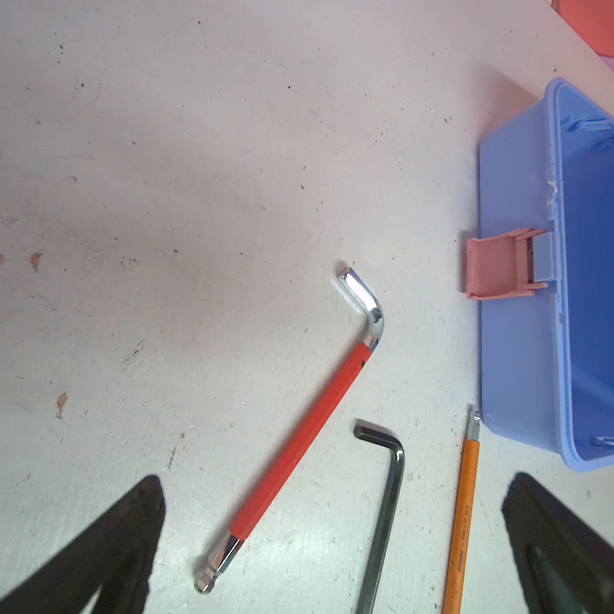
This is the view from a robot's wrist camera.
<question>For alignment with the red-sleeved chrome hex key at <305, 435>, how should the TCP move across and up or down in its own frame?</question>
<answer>1.4 cm left; 7.3 cm down</answer>
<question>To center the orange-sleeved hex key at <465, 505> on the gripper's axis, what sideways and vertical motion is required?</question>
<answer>10.5 cm right; 16.2 cm down</answer>
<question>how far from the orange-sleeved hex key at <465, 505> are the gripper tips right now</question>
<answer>around 22.1 cm</answer>
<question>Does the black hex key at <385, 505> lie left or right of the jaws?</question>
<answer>right</answer>
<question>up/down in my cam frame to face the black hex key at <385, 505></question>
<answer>down</answer>
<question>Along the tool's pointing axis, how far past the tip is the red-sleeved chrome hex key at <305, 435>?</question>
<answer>around 9.0 cm</answer>
